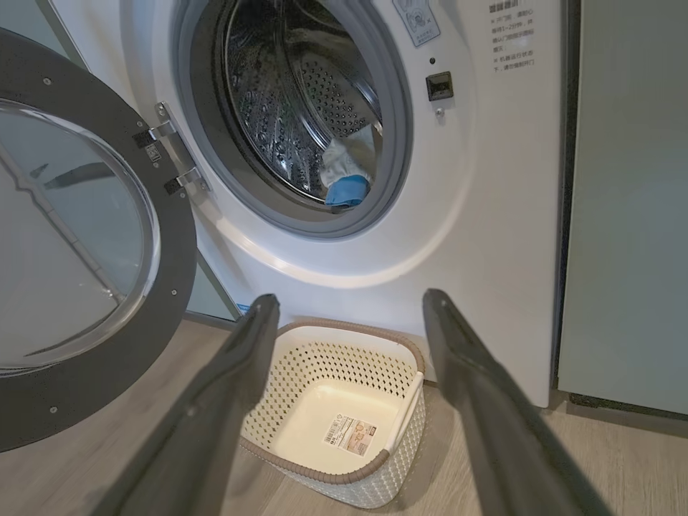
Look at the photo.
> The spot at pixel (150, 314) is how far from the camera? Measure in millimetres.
The spot at pixel (150, 314) is at a depth of 497 millimetres.
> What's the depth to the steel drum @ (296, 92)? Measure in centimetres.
From the lens, the steel drum @ (296, 92) is about 71.6 centimetres away.
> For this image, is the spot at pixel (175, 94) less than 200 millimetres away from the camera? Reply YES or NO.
NO
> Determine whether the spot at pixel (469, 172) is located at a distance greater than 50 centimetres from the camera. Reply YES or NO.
NO
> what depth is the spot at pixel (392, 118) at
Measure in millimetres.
Looking through the camera, the spot at pixel (392, 118) is about 336 millimetres away.
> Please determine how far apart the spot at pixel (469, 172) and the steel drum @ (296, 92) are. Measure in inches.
Taking depth into account, the spot at pixel (469, 172) and the steel drum @ (296, 92) are 20.3 inches apart.
